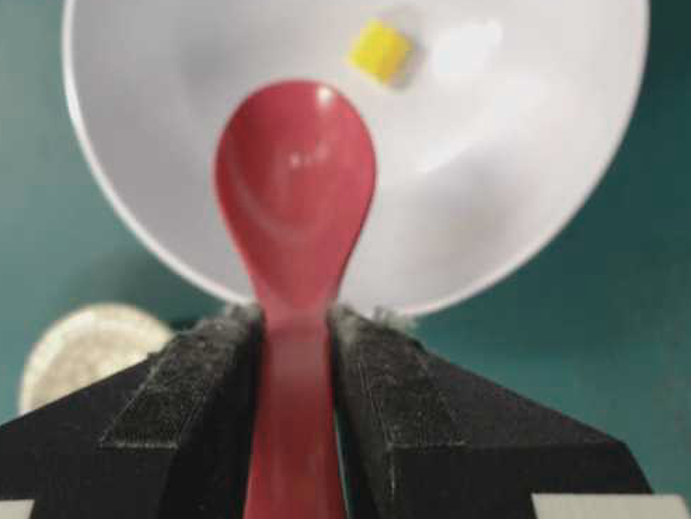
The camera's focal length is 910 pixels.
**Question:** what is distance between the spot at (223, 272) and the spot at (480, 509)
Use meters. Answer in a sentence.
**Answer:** Going straight from the spot at (223, 272) to the spot at (480, 509) covers 0.20 m.

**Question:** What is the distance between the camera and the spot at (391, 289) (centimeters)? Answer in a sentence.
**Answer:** The spot at (391, 289) has a depth from the camera of 28 cm.

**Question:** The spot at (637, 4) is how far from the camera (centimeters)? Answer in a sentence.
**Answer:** From the lens, the spot at (637, 4) is about 26 cm away.

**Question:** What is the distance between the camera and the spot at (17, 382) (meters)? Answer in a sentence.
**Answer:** From where the picture was taken, the spot at (17, 382) is about 0.34 m away.

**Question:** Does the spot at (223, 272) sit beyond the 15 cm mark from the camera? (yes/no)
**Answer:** Yes

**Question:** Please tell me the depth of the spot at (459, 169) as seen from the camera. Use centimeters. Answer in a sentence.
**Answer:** The z-distance from the camera to the spot at (459, 169) is 31 cm.

